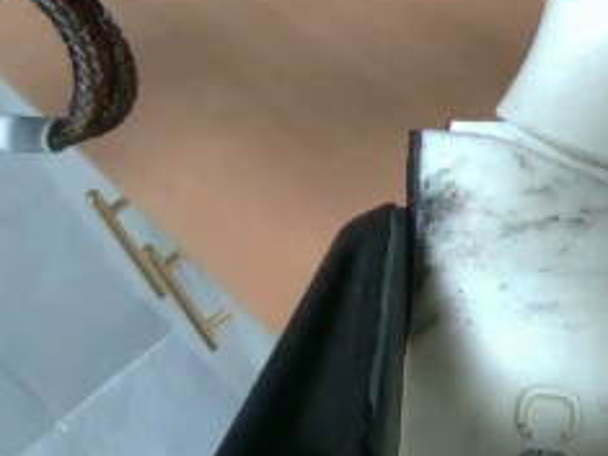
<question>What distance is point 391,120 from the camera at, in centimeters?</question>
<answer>59.3</answer>
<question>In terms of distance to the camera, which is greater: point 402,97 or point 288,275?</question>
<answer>point 402,97</answer>
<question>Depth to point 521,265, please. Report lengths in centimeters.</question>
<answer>12.4</answer>
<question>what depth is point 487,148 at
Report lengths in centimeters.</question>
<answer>13.0</answer>
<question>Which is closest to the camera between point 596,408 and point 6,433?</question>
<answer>point 596,408</answer>
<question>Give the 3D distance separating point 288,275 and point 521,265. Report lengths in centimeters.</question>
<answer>40.3</answer>
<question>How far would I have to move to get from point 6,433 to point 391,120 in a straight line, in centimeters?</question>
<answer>101.7</answer>
